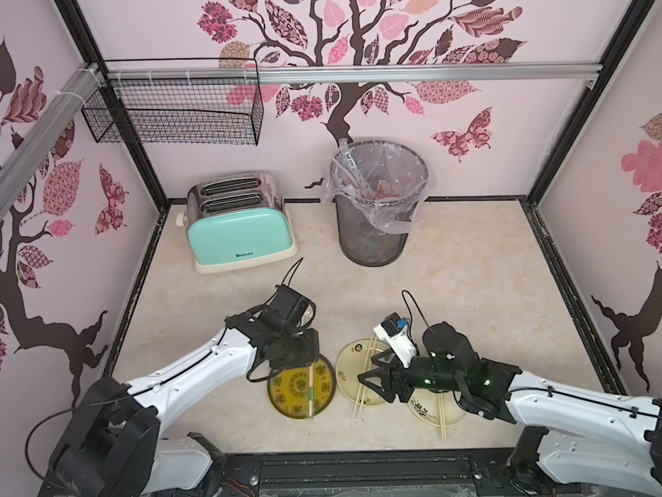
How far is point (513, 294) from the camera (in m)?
1.030
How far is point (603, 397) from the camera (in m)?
0.507
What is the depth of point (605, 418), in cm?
48.6
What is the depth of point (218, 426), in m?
0.826
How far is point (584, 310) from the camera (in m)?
1.049
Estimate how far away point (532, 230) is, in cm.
116.3
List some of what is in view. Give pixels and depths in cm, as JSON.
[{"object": "clear plastic bin liner", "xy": [389, 180], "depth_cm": 105.9}, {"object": "black mesh trash bin", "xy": [378, 186], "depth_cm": 109.6}, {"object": "mint green toaster", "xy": [236, 221], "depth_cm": 94.2}, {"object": "black base rail", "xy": [232, 479], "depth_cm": 74.0}]
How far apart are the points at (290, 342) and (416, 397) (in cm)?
33.5
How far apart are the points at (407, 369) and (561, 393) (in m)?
0.248
